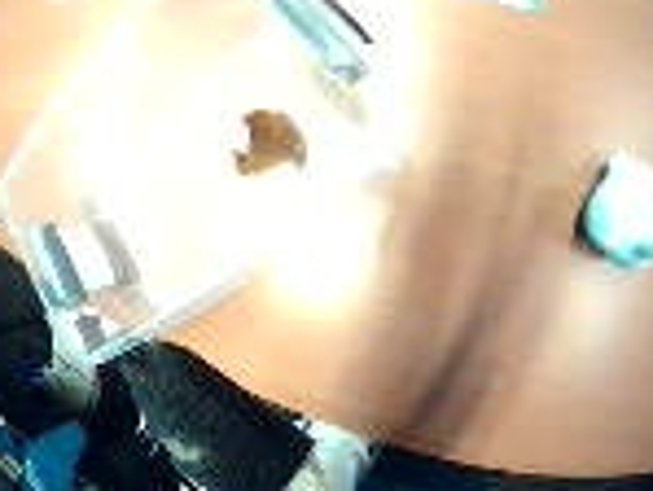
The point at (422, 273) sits 43 cm from the camera.
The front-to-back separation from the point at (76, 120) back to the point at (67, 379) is 66 cm.
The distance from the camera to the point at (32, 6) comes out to 45 cm.
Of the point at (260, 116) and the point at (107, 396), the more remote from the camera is the point at (107, 396).
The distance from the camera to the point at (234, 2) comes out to 32 cm.
